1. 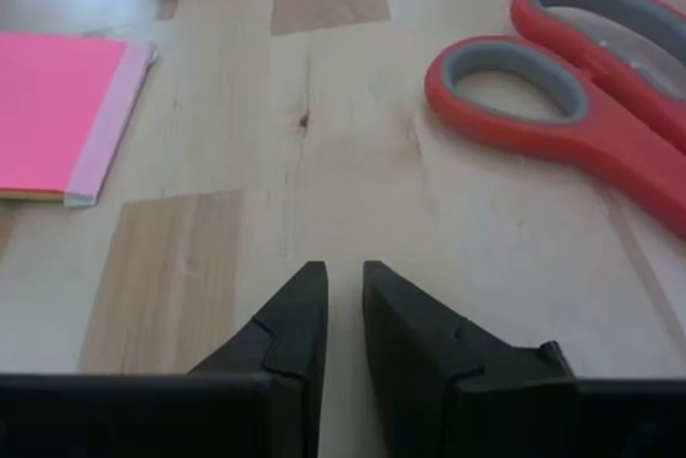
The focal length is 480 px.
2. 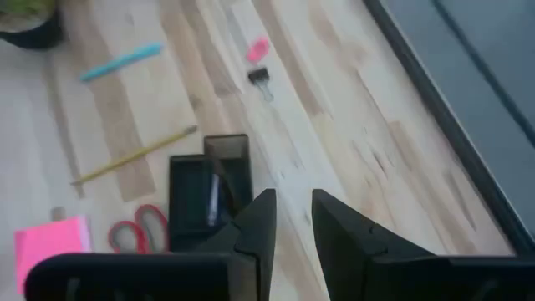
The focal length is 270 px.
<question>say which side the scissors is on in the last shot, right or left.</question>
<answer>Left</answer>
